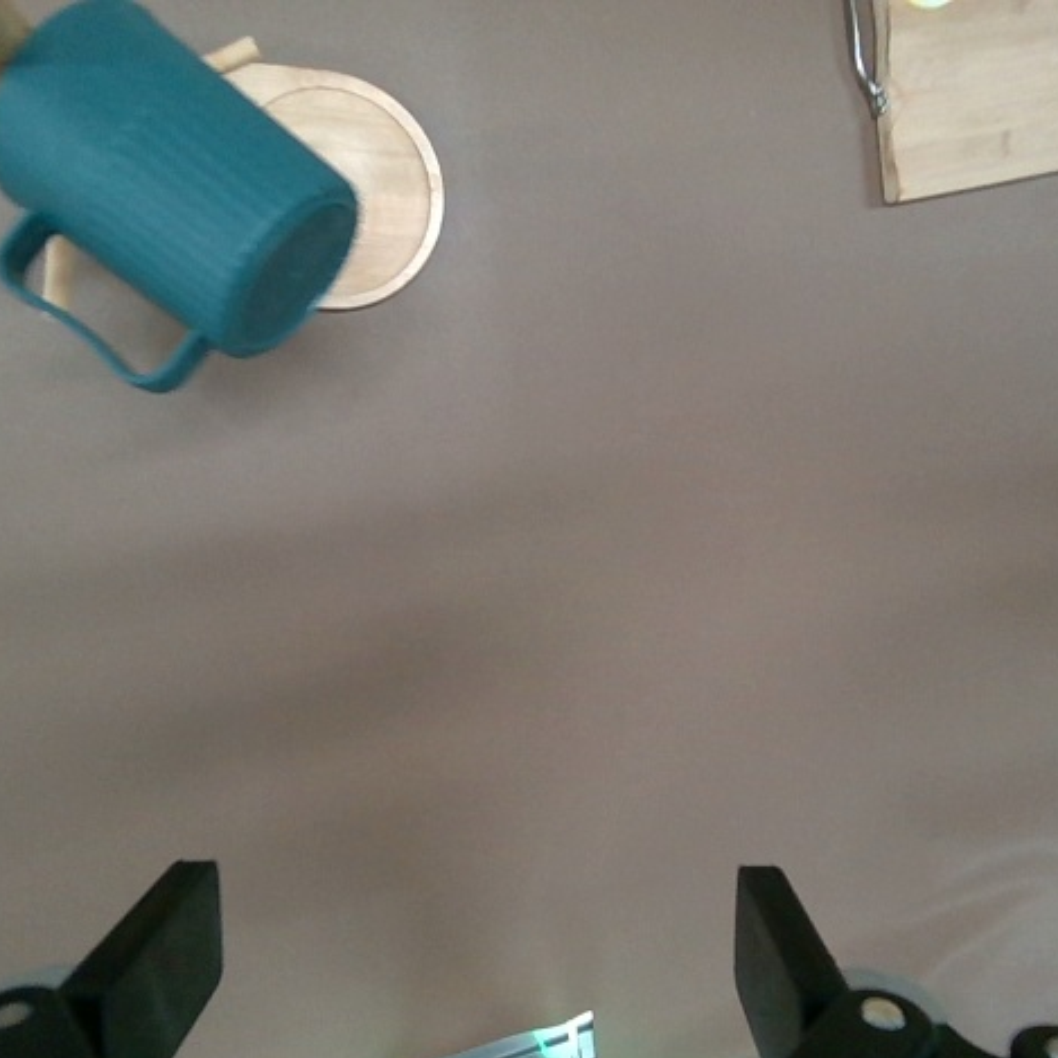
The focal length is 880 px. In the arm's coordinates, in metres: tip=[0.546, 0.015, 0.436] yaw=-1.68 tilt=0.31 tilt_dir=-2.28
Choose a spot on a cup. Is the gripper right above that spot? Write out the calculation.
Cup: pixel (127, 147)
Where the gripper would land: (349, 482)
Error right in the image ≈ -0.072 m
Error up in the image ≈ 0.157 m
Image right, in the arm's axes = (cos(yaw), sin(yaw)) = (cos(-1.68), sin(-1.68)) = (-0.109, -0.994)
Image up, in the arm's axes = (-sin(yaw), cos(yaw)) = (0.994, -0.109)
Move = error right × image right + error up × image up = -0.072 × (-0.109, -0.994) + 0.157 × (0.994, -0.109) = (0.164, 0.054) m
New position = tip + move = (0.546, 0.015) + (0.164, 0.054) = (0.710, 0.069) m
Length of the move = √(0.164² + 0.054²) = 0.173 m
Lined up (within 0.02 m)? 0.173 ≥ 0.02, so no
